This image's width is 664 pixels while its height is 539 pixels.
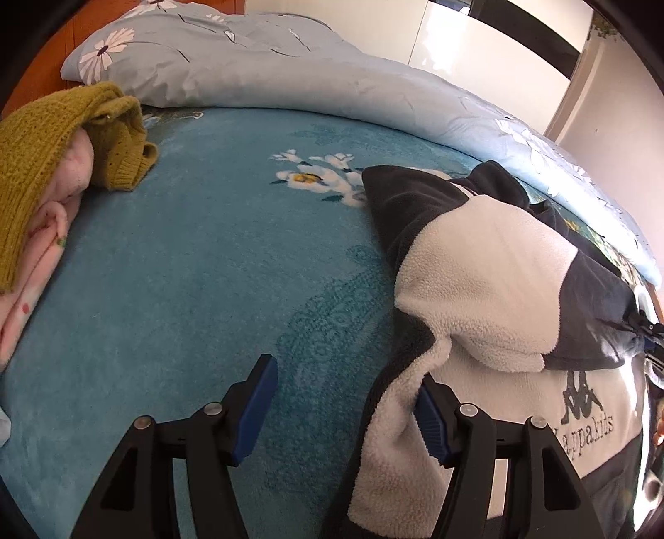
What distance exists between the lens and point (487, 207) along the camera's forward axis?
174 mm

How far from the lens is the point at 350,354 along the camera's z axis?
0.134 meters

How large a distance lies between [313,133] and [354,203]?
0.151m

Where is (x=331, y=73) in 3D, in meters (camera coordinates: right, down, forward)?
(-0.007, -0.350, 0.296)

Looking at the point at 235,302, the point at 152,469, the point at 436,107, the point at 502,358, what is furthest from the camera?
the point at 436,107

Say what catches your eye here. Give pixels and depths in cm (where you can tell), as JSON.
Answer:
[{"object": "light blue daisy-print quilt", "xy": [291, 69]}, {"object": "mustard knit sweater", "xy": [54, 149]}, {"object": "teal bedspread", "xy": [187, 270], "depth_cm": 14.7}]

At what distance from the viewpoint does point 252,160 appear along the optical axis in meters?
0.227

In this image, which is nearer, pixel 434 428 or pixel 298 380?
pixel 434 428

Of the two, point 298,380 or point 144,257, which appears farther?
point 144,257

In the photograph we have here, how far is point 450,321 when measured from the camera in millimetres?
107

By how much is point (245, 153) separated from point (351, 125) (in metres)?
0.166

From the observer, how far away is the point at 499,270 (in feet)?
0.416

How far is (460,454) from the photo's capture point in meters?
0.059

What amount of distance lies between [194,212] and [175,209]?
2.2 cm

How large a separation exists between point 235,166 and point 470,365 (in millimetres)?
263

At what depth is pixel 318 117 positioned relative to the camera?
0.311 m

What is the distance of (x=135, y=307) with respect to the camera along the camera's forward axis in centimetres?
12.5

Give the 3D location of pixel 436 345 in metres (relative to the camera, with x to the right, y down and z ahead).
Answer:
(0.044, 0.024, 0.104)
